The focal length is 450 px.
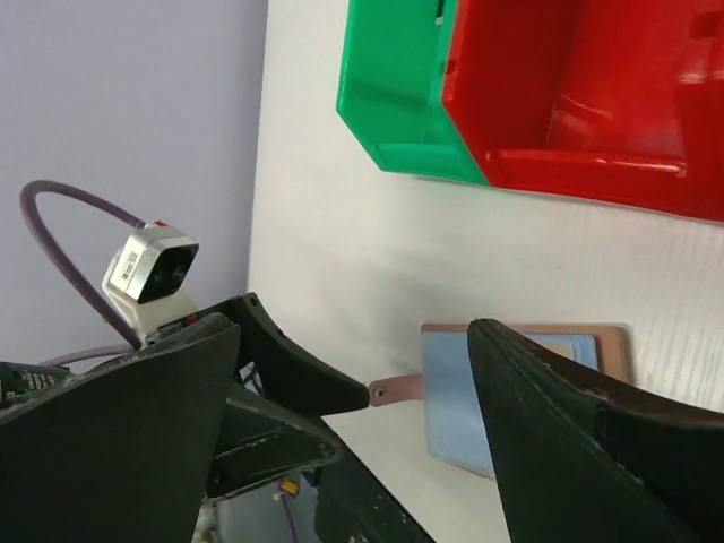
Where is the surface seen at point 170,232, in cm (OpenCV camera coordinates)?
(-11.8, -2.2, 27.7)

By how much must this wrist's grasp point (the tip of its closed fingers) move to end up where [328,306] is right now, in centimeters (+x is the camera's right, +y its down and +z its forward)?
(-3.2, 2.4, 35.4)

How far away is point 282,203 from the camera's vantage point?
2.062ft

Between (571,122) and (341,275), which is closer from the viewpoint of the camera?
(571,122)

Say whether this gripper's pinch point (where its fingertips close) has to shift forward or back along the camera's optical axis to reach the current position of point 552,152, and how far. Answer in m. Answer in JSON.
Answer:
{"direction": "forward", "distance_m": 0.059}

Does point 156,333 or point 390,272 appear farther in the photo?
point 390,272

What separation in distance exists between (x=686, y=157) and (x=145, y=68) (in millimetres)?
744

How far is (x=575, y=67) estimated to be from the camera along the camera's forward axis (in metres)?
0.246

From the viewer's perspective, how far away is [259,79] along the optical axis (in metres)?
0.770

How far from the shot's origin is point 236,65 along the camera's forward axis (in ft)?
2.454

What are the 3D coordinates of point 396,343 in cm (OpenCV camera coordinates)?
(3.3, 6.6, 39.1)

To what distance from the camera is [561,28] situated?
245 mm

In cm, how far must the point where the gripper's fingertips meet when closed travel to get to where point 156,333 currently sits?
15.2

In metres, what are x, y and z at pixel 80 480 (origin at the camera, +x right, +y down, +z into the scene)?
(-0.042, 0.032, 0.066)

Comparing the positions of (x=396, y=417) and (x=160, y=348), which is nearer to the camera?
(x=160, y=348)

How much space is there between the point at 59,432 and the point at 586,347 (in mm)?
244

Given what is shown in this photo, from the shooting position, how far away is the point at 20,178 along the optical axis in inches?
24.90

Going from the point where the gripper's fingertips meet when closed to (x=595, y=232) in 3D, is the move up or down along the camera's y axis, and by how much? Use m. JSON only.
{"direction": "up", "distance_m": 0.038}

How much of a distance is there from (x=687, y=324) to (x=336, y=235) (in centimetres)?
34.4

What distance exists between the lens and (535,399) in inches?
3.73

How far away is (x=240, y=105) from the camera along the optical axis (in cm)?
76.4

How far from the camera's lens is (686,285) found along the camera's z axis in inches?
7.91

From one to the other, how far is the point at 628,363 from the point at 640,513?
0.186m

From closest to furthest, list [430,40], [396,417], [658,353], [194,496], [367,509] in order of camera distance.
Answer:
[194,496] → [658,353] → [430,40] → [396,417] → [367,509]

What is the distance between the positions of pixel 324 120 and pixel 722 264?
1.380ft

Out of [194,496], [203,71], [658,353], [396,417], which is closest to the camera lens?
[194,496]

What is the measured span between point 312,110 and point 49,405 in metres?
0.526
